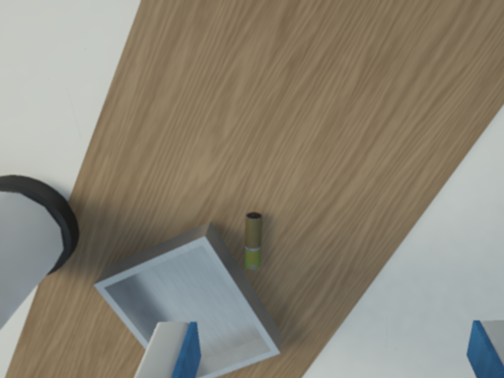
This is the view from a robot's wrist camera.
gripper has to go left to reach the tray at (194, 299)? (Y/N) Y
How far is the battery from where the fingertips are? I'd put it at 260 millimeters.
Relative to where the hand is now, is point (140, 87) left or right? Pretty sure it's left.
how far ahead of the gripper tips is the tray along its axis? About 250 millimeters along the axis.
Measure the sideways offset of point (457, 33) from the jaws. 102 millimeters right.
